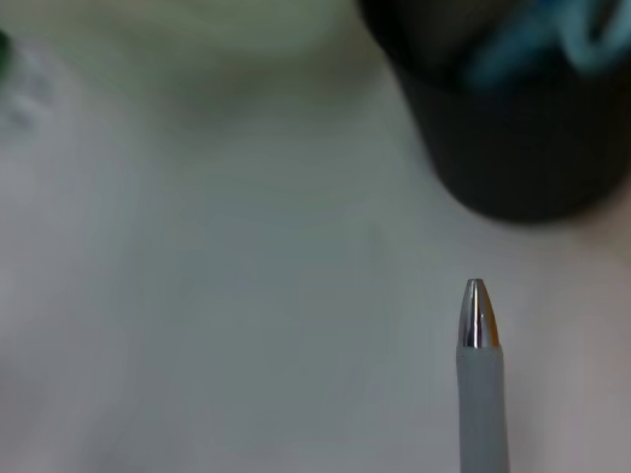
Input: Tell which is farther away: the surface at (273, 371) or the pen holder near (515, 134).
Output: the surface at (273, 371)
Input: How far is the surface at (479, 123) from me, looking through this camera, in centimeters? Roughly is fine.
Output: 20 centimeters
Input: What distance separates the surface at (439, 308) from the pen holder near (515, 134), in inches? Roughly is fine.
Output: 4 inches
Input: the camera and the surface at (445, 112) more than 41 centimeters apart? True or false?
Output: false
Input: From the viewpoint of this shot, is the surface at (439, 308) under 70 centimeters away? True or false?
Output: true
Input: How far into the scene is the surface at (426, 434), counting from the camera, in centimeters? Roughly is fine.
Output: 26 centimeters
